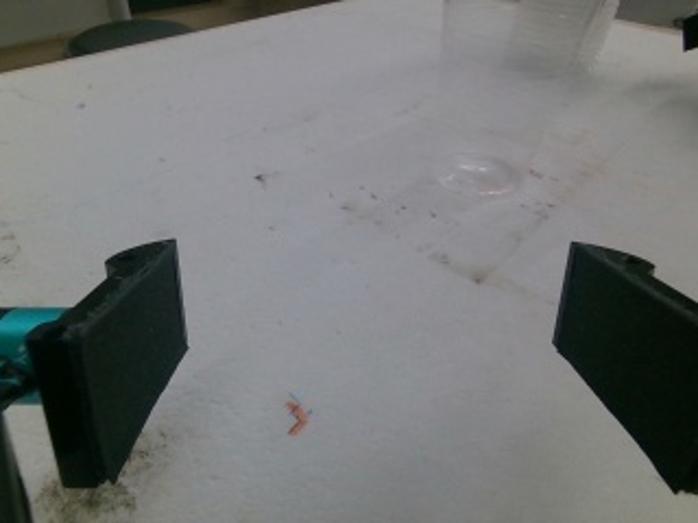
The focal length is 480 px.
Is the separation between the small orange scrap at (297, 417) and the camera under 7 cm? No.
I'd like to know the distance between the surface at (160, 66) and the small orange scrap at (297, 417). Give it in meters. Approx. 0.335 m.
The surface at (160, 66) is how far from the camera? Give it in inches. Approx. 14.5 in.
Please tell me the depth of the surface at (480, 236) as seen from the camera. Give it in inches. Approx. 8.5 in.
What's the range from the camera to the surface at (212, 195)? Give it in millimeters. Approx. 229 mm.
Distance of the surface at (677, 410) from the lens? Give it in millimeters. Approx. 75 mm.
